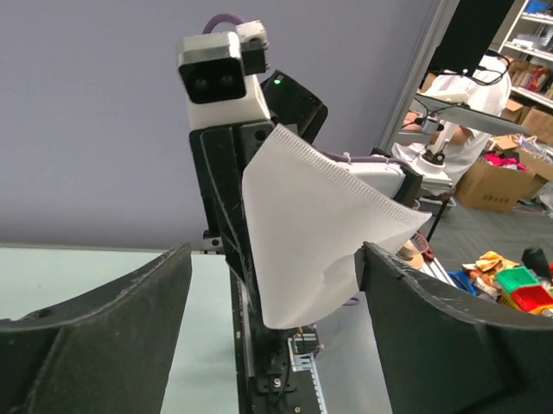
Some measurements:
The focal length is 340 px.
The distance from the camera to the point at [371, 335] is 73.2cm.
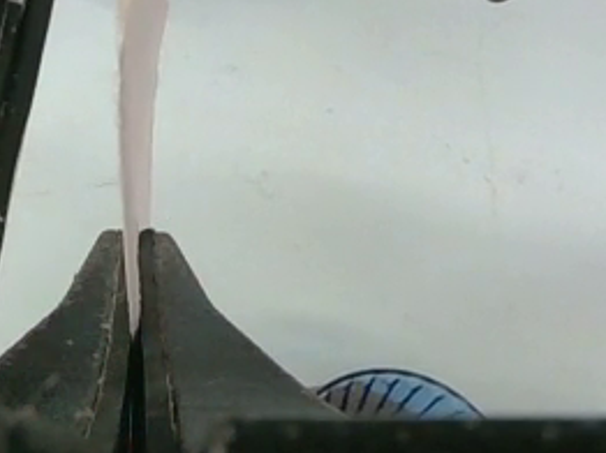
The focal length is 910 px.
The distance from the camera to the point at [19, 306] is 51.1cm.
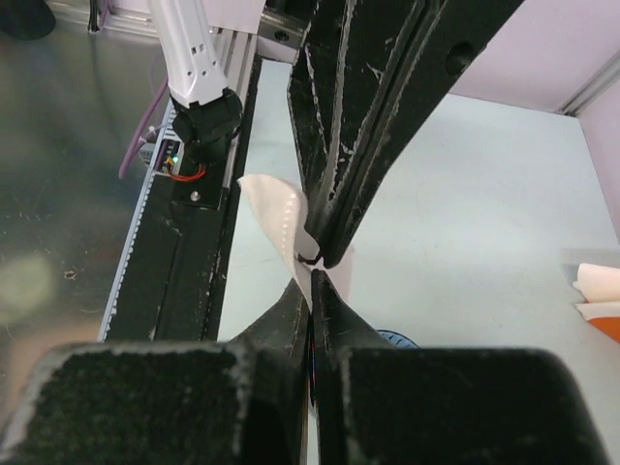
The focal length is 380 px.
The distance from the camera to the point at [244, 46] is 75.1cm.
